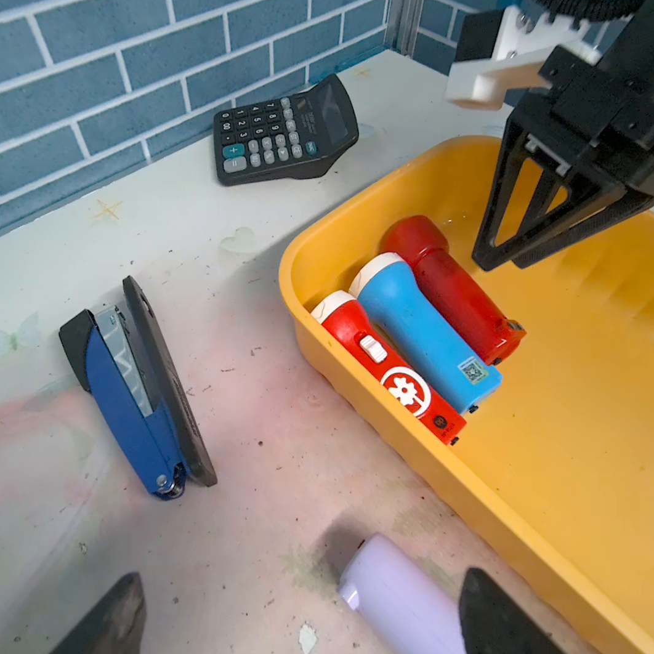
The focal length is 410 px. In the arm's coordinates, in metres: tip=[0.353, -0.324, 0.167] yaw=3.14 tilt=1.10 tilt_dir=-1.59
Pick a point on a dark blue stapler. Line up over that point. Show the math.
Dark blue stapler: at (133, 385)
Spot straight below the gripper: (293, 624)
Offset right in the image ≈ -0.102 m
Offset up in the image ≈ 0.117 m
Image right, in the arm's axes = (cos(yaw), sin(yaw)) = (cos(3.14), sin(3.14)) = (-1.000, 0.002)
Image up, in the arm's axes = (-sin(yaw), cos(yaw)) = (-0.002, -1.000)
Move = offset right × image right + offset up × image up = -0.102 × (-1.000, 0.002) + 0.117 × (-0.002, -1.000) = (0.102, -0.117) m
Target = tip + move = (0.353, -0.324) + (0.102, -0.117) = (0.455, -0.441) m
Distance to move = √(0.102² + (-0.117)²) = 0.155 m
Lined up to begin with (within 0.02 m)? 0.155 ≥ 0.02, so no
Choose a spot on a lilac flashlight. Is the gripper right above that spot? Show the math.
Lilac flashlight: at (401, 609)
Spot straight below the gripper: (293, 624)
Offset right in the image ≈ 0.051 m
Offset up in the image ≈ 0.003 m
Image right, in the arm's axes = (cos(yaw), sin(yaw)) = (cos(3.14), sin(3.14)) = (-1.000, 0.002)
Image up, in the arm's axes = (-sin(yaw), cos(yaw)) = (-0.002, -1.000)
Move = offset right × image right + offset up × image up = 0.051 × (-1.000, 0.002) + 0.003 × (-0.002, -1.000) = (-0.051, -0.003) m
Target = tip + move = (0.353, -0.324) + (-0.051, -0.003) = (0.302, -0.327) m
Distance to move = √((-0.051)² + (-0.003)²) = 0.051 m
Lined up (within 0.02 m)? 0.051 ≥ 0.02, so no
